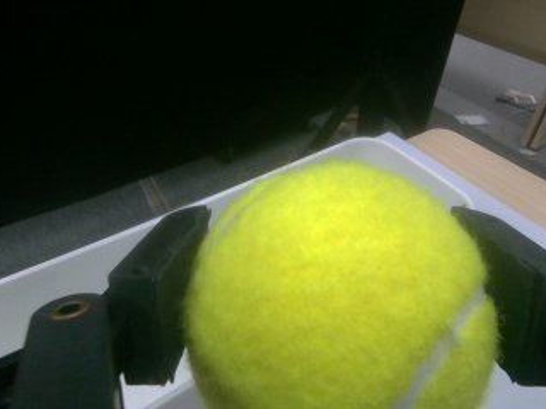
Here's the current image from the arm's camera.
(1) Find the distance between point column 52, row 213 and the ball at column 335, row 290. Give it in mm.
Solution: around 1507mm
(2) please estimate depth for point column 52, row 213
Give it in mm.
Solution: around 1346mm
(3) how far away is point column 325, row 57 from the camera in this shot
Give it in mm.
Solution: around 1227mm
